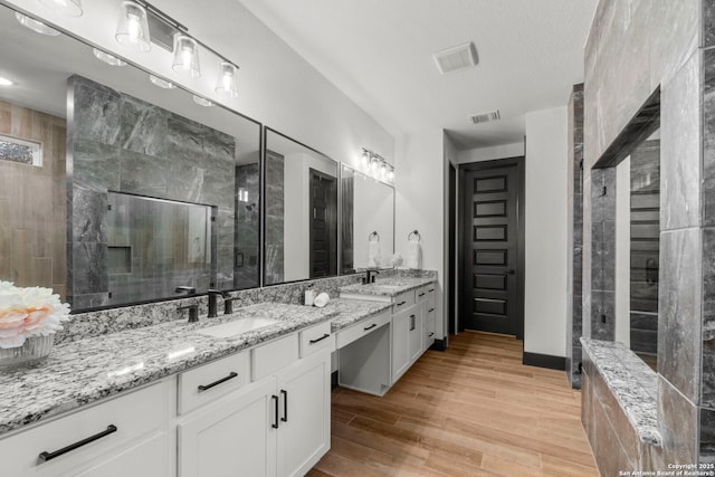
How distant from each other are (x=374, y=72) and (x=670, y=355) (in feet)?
8.72

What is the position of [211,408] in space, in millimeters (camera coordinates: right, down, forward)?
(-538, 627, 1189)

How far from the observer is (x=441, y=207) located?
3.93 metres

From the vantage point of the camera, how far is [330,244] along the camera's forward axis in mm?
2941

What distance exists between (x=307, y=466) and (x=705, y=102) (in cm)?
212

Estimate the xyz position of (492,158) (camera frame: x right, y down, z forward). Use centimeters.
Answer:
(195, -117, 468)

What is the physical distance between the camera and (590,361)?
1954 mm

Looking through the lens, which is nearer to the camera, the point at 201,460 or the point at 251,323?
the point at 201,460

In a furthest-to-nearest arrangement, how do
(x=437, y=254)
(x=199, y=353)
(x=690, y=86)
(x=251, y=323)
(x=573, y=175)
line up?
1. (x=437, y=254)
2. (x=573, y=175)
3. (x=251, y=323)
4. (x=199, y=353)
5. (x=690, y=86)

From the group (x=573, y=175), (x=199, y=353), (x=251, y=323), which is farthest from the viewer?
(x=573, y=175)

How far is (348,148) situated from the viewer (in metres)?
3.20

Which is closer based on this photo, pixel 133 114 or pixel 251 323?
pixel 133 114

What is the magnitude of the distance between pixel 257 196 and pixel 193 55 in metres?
0.83

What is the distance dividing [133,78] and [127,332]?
3.79 ft

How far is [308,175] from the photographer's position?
8.70 ft

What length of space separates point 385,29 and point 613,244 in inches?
79.5

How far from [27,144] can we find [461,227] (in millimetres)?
4586

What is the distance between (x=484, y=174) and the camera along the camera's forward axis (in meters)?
4.71

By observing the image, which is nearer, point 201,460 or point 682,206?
point 682,206

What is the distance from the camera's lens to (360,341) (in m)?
2.87

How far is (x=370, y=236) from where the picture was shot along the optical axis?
141 inches

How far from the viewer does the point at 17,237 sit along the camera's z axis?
114 cm

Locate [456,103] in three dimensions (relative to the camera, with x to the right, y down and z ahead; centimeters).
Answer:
(102, -140, 334)
